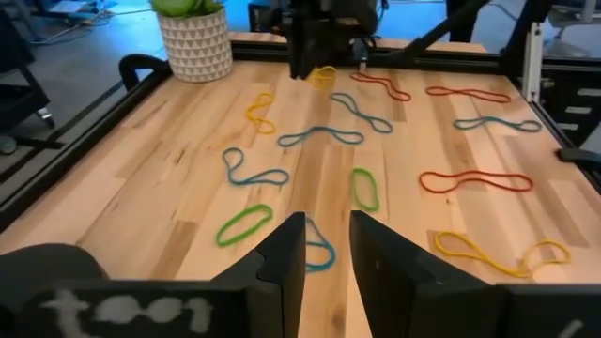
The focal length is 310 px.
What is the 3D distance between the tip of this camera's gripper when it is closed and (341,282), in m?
0.221

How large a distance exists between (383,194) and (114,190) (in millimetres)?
358

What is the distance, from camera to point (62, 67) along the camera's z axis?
2632mm

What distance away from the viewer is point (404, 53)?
67.1cm

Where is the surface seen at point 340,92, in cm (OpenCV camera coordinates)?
(7.5, -15.7, 59.9)

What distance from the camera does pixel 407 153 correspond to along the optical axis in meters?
0.459

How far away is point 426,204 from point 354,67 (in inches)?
16.37

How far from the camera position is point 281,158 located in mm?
451

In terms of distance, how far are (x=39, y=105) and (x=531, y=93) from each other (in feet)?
8.173

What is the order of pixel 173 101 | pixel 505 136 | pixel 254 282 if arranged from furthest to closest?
pixel 173 101 → pixel 505 136 → pixel 254 282

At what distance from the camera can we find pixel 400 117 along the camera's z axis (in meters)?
0.531

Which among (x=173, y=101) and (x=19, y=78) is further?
(x=19, y=78)

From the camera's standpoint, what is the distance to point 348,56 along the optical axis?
0.680m

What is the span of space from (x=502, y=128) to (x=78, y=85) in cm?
286.8

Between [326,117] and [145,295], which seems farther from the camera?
[326,117]

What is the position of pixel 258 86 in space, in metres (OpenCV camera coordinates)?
(-0.089, -0.174, 0.620)

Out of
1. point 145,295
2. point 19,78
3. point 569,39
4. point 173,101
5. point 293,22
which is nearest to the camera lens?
point 145,295

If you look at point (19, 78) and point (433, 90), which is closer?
point (433, 90)

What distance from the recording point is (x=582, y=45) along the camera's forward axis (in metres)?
2.545

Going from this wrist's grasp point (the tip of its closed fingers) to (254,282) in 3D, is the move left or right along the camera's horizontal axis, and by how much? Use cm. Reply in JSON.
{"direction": "left", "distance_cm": 2.0}

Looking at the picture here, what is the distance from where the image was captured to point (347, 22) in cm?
40.2

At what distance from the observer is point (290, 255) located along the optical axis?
0.236ft

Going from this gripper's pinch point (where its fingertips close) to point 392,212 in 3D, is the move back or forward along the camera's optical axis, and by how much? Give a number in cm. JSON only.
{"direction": "forward", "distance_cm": 26.4}

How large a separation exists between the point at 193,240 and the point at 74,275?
11.2 cm

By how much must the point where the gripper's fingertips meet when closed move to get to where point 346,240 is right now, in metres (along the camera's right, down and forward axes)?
(0.040, 0.059, 0.235)

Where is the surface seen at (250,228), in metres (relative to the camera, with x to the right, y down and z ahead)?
(-0.061, 0.066, 0.357)

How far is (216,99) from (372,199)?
1.199 feet
